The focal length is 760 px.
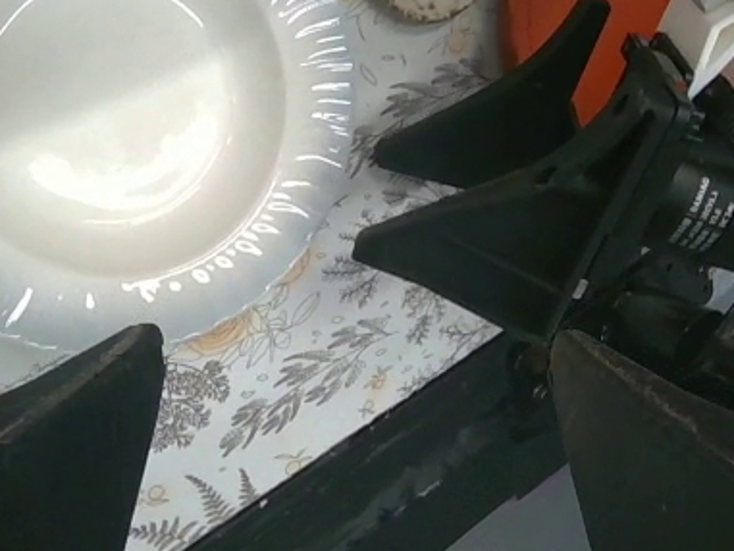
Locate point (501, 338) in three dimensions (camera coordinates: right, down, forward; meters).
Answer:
(0.082, 0.038, 0.463)

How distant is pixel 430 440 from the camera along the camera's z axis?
45.1cm

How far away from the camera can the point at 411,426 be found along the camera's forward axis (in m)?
0.439

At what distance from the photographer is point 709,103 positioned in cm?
26.9

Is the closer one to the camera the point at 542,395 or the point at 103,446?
the point at 103,446

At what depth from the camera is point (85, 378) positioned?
11.2 centimetres

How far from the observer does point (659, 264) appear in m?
0.517

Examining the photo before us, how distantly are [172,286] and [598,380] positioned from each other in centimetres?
20.5

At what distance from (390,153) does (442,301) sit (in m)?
0.103

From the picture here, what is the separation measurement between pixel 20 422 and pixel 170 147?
226 mm

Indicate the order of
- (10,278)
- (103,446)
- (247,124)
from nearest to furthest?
(103,446)
(10,278)
(247,124)

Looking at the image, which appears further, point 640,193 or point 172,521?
point 172,521

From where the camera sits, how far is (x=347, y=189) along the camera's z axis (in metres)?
0.366

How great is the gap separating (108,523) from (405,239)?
18.0 cm

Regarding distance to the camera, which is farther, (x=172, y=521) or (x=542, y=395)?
(x=542, y=395)

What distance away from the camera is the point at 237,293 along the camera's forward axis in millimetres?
306

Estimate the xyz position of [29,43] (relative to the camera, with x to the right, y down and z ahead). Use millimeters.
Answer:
(-122, -84, 270)

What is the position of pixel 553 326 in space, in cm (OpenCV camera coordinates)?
(7.0, 1.9, 28.3)

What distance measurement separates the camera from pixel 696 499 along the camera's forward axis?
0.087 meters

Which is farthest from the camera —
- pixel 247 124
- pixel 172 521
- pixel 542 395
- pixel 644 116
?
pixel 542 395

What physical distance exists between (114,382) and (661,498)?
3.27 inches

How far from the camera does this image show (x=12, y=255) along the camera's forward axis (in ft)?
0.842

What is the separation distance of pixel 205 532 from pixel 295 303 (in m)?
0.122
